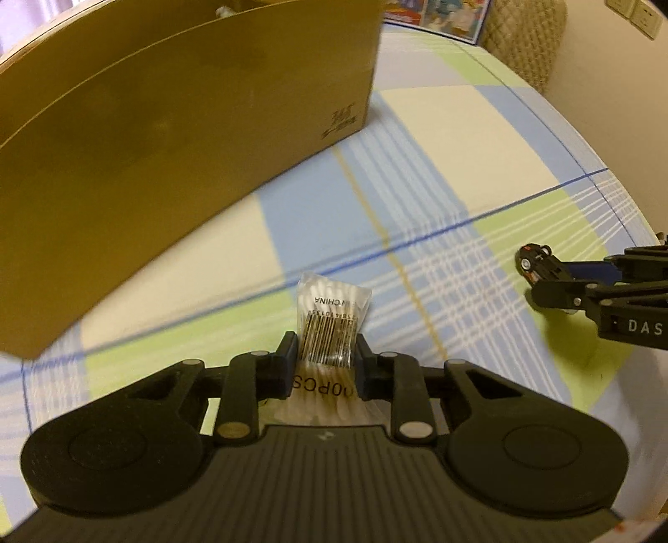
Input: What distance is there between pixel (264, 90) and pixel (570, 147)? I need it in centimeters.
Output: They're about 37.1 centimeters apart.
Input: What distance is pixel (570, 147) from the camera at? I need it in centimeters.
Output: Looks like 28.2 centimeters.
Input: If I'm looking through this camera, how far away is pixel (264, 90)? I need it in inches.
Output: The depth is 5.9 inches.
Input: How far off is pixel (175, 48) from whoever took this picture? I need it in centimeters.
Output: It's roughly 9.5 centimeters from the lens.
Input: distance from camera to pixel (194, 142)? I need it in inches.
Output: Maybe 5.7 inches.
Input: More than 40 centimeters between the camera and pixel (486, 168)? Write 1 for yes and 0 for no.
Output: 0
